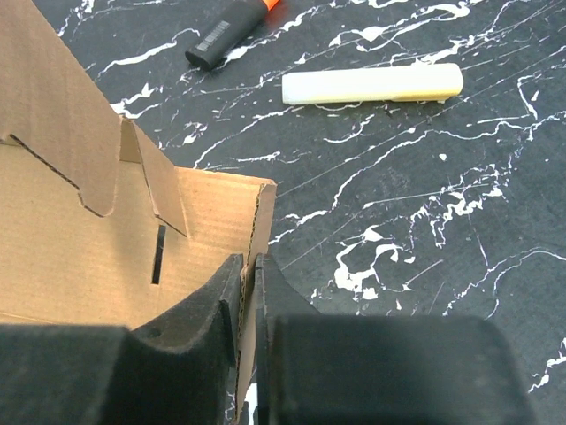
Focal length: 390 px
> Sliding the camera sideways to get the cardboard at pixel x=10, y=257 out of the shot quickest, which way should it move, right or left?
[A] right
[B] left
[A] right
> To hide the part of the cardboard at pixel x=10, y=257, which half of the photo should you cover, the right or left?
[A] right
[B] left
[B] left
